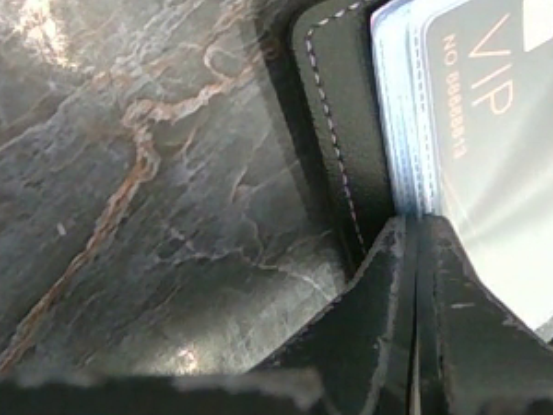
Of the spot at (8, 281) and the spot at (459, 190), the one nearer the lens is the spot at (8, 281).
The distance between the lens and the spot at (251, 283) is 5 inches.
From the viewpoint of this photo, the spot at (548, 211) is 6 inches away.
